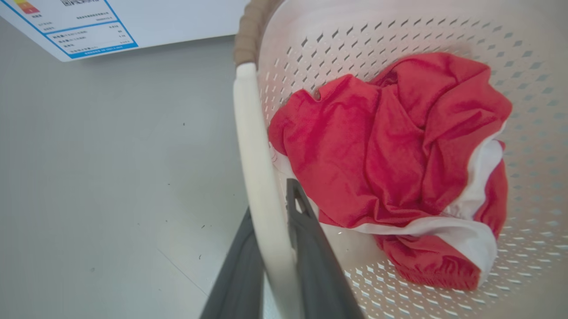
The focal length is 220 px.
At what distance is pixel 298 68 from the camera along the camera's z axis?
18.2 centimetres

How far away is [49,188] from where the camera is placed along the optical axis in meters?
0.21

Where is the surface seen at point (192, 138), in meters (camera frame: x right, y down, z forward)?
(-0.097, -0.033, 0.236)

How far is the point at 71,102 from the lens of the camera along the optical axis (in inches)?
8.70

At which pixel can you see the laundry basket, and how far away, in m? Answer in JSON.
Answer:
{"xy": [400, 35], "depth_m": 0.193}

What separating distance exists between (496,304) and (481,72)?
189 millimetres

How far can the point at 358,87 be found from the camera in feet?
0.72

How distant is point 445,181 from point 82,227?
1.119 feet

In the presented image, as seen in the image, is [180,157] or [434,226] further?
[180,157]

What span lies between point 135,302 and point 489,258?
0.996 feet

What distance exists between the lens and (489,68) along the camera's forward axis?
0.602ft

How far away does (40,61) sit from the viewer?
22.1 centimetres

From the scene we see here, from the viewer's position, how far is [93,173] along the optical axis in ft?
0.71

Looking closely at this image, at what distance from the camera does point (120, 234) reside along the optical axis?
214 millimetres

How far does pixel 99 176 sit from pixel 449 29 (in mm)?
368

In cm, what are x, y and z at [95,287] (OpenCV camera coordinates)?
(-18.2, 11.7, 20.3)

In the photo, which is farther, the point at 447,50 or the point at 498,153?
the point at 447,50
